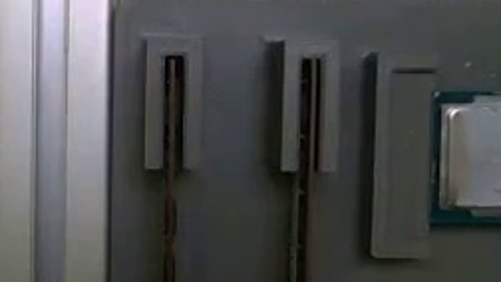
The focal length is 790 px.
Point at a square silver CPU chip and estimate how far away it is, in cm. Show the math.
Location: (494, 163)
Edge pixels: (497, 94), (497, 221)
Size in pixels = 221 - 94 = 127 px
Real size: about 3.6 cm
Distance = focal length * real size / size in pixels = 790 * 3.6 / 127 = 22.4 cm
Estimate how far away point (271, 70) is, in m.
0.227
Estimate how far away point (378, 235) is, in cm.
22.0
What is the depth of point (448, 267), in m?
0.231
